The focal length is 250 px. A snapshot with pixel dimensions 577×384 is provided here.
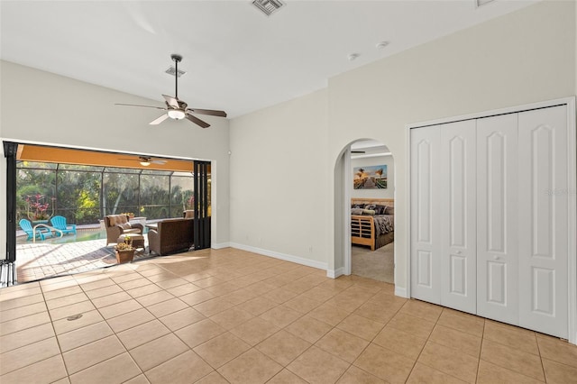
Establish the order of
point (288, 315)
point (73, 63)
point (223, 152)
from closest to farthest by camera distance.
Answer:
point (288, 315), point (73, 63), point (223, 152)

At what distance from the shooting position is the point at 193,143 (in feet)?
19.5

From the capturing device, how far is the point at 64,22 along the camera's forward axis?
9.34 feet

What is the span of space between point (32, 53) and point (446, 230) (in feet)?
20.2

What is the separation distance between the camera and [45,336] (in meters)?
2.54

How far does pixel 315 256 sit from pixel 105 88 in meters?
5.10

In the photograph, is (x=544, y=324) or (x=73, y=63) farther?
(x=73, y=63)

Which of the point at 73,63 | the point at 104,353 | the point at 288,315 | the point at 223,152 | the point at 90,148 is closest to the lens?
the point at 104,353

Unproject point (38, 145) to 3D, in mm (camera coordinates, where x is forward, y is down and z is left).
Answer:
(4152, -782, 4215)

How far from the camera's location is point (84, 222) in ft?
35.6

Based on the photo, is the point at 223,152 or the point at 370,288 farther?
the point at 223,152

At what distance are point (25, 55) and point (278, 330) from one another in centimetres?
509

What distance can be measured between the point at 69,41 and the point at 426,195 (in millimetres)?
5092

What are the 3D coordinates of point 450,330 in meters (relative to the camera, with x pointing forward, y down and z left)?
(2.64, 1.49, -1.74)

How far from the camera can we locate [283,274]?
4.46 m

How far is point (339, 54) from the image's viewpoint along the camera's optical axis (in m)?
3.54

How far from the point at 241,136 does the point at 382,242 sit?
4.73 meters

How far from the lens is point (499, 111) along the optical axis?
2.78 m

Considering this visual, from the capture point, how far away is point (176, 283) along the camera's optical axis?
4.04 metres

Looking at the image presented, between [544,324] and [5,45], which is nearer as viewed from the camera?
[544,324]

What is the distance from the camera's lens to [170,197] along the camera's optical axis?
13.0 metres

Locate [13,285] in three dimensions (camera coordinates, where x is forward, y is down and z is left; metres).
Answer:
(3.88, 1.47, 4.33)

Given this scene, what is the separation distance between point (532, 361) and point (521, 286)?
31.6 inches
